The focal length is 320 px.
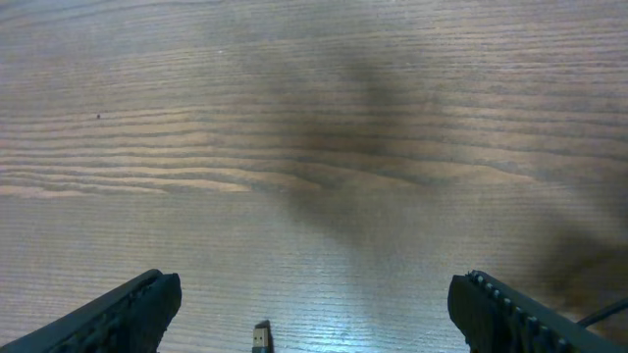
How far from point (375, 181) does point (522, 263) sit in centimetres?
11.9

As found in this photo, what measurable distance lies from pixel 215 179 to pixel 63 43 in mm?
237

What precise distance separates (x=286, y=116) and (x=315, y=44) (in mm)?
73

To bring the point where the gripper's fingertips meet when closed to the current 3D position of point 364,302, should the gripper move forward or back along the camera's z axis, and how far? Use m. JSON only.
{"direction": "forward", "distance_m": 0.139}

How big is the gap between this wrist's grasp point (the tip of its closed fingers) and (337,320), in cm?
15.7

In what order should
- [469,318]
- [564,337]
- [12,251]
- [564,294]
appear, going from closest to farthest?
[564,337] < [469,318] < [564,294] < [12,251]

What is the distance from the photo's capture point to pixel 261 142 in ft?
0.898

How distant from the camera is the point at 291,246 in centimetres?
25.0

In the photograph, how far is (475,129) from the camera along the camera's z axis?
250 millimetres

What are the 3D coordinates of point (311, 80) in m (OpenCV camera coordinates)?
(-0.004, -0.085, 0.280)

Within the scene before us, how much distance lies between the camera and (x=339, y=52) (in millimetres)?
283

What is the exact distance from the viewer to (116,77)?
0.311 meters

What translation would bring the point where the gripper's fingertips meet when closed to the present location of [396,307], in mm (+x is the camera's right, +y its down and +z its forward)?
(59, 61, 135)

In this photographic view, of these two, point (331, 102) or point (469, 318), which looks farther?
point (331, 102)

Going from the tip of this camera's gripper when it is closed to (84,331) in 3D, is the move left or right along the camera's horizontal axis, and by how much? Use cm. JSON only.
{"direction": "left", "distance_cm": 4.7}

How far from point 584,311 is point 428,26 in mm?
245

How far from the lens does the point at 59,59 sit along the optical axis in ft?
1.073

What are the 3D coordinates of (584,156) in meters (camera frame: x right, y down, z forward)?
(0.199, -0.016, 0.235)

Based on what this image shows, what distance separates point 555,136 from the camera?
24.0 centimetres

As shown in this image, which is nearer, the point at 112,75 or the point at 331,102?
the point at 331,102

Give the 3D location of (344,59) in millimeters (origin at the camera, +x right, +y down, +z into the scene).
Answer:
(25, -104, 280)

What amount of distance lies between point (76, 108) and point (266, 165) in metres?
0.207

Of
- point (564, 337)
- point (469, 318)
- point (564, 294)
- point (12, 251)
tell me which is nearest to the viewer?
point (564, 337)

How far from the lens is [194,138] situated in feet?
0.931

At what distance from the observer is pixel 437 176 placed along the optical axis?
24.7 cm

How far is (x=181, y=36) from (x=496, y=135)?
0.985ft

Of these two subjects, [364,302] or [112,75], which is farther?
[112,75]
